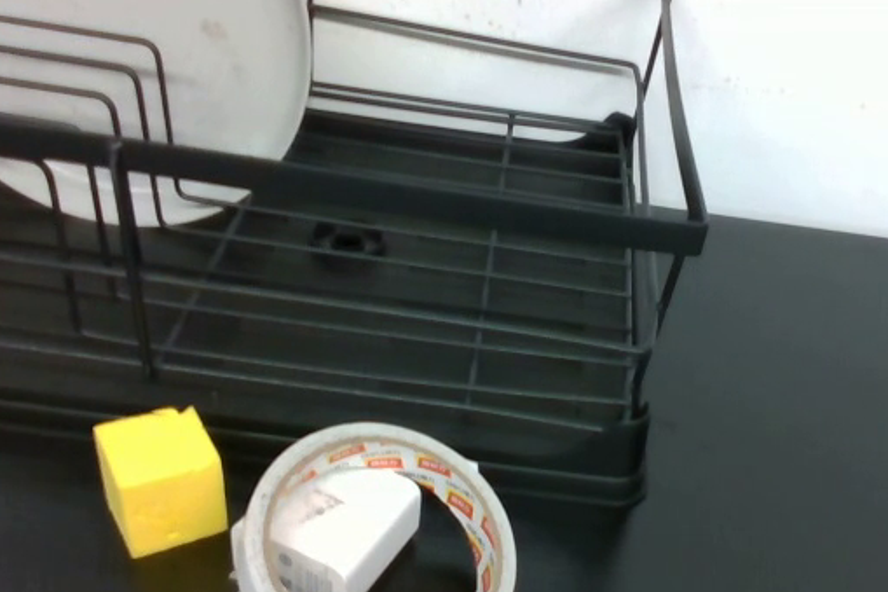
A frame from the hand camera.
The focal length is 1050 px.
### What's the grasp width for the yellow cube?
Around 0.044 metres, I'd say.

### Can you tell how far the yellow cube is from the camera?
Estimated at 0.388 metres.

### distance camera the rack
Somewhere near 0.549 metres.

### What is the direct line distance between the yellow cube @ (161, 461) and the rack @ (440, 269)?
That's roughly 0.206 metres.

